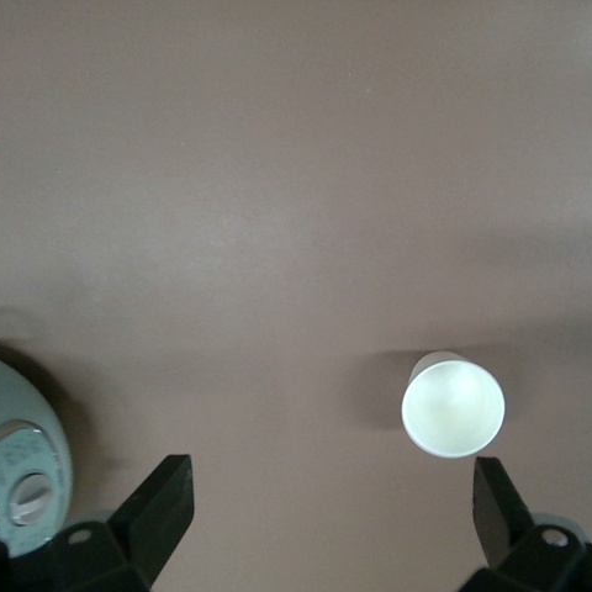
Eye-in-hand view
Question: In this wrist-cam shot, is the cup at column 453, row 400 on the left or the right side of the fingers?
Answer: Right

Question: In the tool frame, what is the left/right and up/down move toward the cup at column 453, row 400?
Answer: 3.7 in to the right; 2.1 in down

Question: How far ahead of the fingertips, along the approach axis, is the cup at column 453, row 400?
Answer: About 10.9 in

